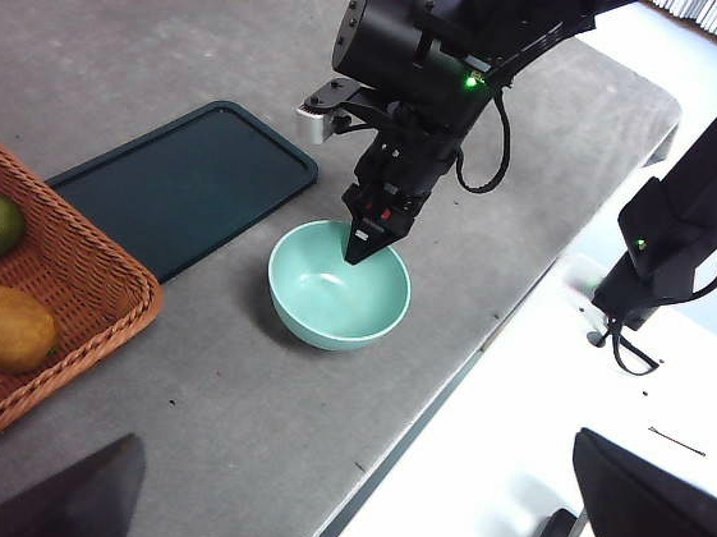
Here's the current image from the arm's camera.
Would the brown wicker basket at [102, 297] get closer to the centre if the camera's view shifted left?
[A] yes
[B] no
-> A
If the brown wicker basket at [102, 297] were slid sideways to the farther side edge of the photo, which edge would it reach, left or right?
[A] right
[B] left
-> A
